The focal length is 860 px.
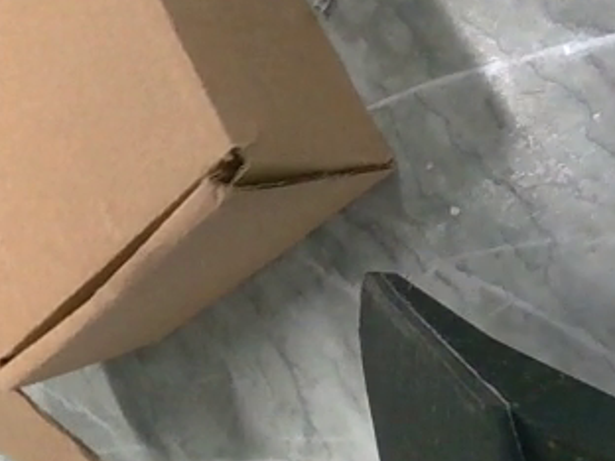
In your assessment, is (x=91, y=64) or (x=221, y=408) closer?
(x=91, y=64)

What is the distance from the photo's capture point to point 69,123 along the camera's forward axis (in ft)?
0.551

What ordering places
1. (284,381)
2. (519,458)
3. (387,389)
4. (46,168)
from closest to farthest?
(519,458), (387,389), (46,168), (284,381)

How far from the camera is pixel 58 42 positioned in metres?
0.168

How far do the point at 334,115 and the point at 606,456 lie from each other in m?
0.113

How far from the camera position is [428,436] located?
108 mm

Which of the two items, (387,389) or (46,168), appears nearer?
(387,389)

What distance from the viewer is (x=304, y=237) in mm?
196

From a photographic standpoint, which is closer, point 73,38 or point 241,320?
point 73,38

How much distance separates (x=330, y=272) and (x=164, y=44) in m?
0.070

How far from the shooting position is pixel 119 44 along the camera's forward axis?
15.6 cm

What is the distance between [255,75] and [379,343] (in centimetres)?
5.5

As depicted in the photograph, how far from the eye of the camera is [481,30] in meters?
0.166

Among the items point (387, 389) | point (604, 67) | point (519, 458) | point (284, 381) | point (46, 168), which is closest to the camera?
point (519, 458)

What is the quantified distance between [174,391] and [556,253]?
0.115 metres

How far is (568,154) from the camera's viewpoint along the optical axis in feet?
0.520

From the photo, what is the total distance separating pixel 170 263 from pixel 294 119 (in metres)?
0.036

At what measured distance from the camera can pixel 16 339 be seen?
0.619 ft

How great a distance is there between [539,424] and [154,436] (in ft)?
0.581

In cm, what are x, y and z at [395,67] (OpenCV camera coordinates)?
(1.7, -3.4, 17.8)

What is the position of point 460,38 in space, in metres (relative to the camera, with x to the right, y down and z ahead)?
(0.029, -0.037, 0.169)

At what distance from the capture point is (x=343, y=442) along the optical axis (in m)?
0.198

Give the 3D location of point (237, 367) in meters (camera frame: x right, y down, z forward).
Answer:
(-0.018, 0.034, 0.217)
